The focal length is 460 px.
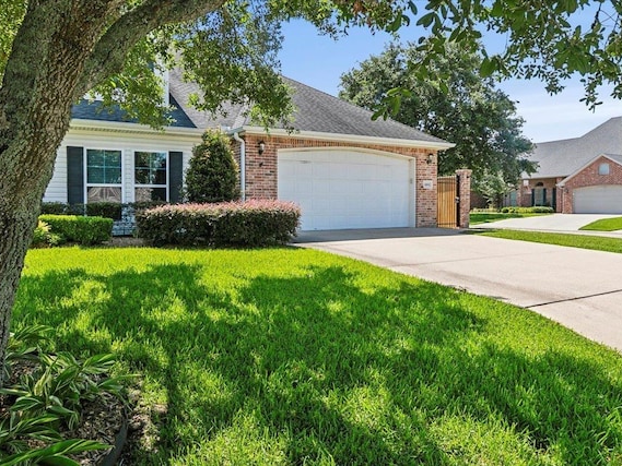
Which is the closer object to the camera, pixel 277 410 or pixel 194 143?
pixel 277 410

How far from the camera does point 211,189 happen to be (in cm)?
1047

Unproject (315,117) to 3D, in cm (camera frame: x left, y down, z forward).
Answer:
(-12, -344, 1354)

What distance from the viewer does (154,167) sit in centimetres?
1196

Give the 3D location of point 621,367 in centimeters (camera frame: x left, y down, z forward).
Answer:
(-221, 96, 331)

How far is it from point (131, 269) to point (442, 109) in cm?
2096

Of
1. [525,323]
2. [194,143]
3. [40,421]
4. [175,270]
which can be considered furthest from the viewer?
[194,143]

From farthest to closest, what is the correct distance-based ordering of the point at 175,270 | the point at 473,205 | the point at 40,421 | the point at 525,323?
the point at 473,205 > the point at 175,270 > the point at 525,323 > the point at 40,421

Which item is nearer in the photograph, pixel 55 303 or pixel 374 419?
pixel 374 419

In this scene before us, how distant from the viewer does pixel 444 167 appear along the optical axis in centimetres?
2435

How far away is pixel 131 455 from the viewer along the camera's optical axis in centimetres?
214

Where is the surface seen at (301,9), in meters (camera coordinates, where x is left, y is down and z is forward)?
(0.17, -3.82, 7.76)

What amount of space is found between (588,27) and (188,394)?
411 cm

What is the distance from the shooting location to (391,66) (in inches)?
1004

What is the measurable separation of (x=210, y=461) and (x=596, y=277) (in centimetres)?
642

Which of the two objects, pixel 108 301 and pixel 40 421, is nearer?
pixel 40 421

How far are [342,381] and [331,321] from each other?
1.24 m

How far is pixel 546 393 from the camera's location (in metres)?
2.80

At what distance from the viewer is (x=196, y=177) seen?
10380mm

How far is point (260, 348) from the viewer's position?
3.39 meters

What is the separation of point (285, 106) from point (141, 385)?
6.91 meters

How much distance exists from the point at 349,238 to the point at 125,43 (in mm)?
8944

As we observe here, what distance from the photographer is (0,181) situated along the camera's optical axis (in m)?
1.97
